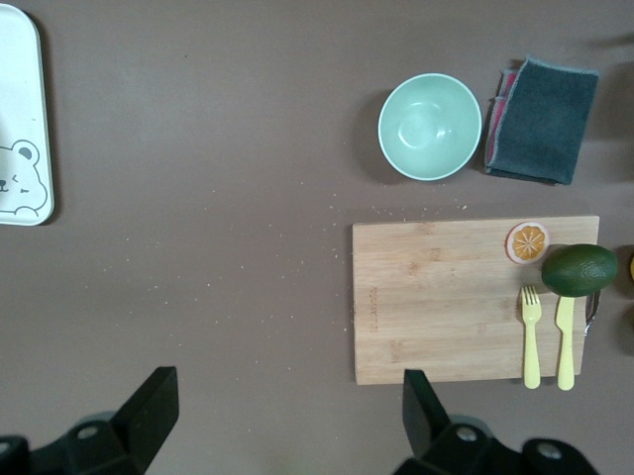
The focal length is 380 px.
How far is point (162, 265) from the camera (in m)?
0.533
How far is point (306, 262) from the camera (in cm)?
53.1
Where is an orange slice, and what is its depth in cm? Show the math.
Position in the image: (527, 239)
Edges: (506, 242), (549, 242)
Size in the image = 549 - 506 = 43 px
Actual size ≈ 5.7 cm
Depth = focal length * actual size / size in the image = 380 * 5.7 / 43 = 50.4 cm
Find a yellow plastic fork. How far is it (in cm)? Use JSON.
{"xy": [531, 307], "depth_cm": 51.8}
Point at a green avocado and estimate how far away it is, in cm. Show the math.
Position in the image: (578, 269)
Edges: (580, 243), (580, 296)
Size in the image = 296 - 243 = 53 px
Actual size ≈ 6.5 cm
Depth = focal length * actual size / size in the image = 380 * 6.5 / 53 = 46.6 cm
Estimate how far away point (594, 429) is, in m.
0.587
